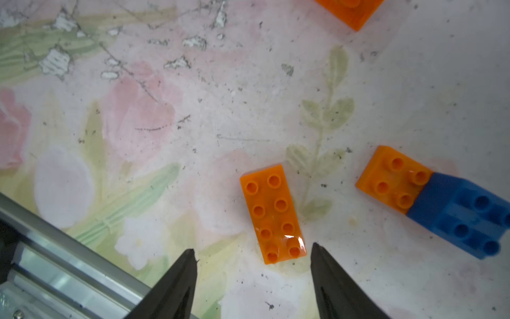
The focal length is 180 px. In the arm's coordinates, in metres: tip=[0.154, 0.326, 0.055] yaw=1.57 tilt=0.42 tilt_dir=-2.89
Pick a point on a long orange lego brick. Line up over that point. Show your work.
Long orange lego brick: pixel (264, 186)
Spot straight below the gripper: (258, 231)
Error right in the image: about 0.004 m
Error up in the image: about 0.029 m
Image right, in the arm's axes = (cos(yaw), sin(yaw)) = (cos(1.57), sin(1.57)) = (0.001, 1.000)
Image up, in the arm's axes = (-sin(yaw), cos(yaw)) = (-1.000, 0.001)
Move = error right * image right + error up * image up = 0.004 * (0.001, 1.000) + 0.029 * (-1.000, 0.001) = (-0.029, 0.004) m
New position = tip + move = (0.154, 0.326) + (-0.029, 0.004) = (0.125, 0.330) m
Distance to move = sqrt((-0.029)^2 + 0.004^2) = 0.029 m
Lined up to begin with (within 0.02 m)? 0.029 >= 0.02, so no
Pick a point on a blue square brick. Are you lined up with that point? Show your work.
Blue square brick: pixel (461, 212)
Spot straight below the gripper: (258, 231)
Error right in the image: about 0.109 m
Error up in the image: about 0.024 m
Image right, in the arm's axes = (cos(yaw), sin(yaw)) = (cos(1.57), sin(1.57)) = (0.001, 1.000)
Image up, in the arm's axes = (-sin(yaw), cos(yaw)) = (-1.000, 0.001)
Move = error right * image right + error up * image up = 0.109 * (0.001, 1.000) + 0.024 * (-1.000, 0.001) = (-0.024, 0.109) m
New position = tip + move = (0.154, 0.326) + (-0.024, 0.109) = (0.130, 0.435) m
Distance to move = sqrt((-0.024)^2 + 0.109^2) = 0.112 m
Lined up (within 0.02 m)? 0.112 >= 0.02, so no
